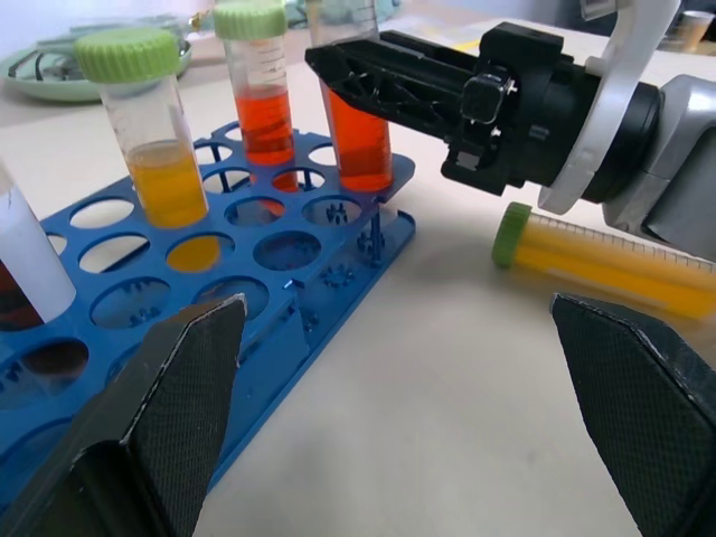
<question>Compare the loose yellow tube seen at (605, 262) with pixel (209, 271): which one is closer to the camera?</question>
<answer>Pixel (209, 271) sits closer.</answer>
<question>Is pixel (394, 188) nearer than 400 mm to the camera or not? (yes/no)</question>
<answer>yes</answer>
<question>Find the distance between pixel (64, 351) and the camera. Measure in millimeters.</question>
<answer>151 mm, roughly.</answer>
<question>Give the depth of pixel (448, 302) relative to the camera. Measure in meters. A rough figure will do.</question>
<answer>Around 0.22 m.</answer>
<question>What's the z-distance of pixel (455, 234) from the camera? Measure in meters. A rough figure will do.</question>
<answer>Approximately 0.26 m.</answer>
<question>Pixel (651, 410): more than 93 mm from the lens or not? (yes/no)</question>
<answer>no</answer>
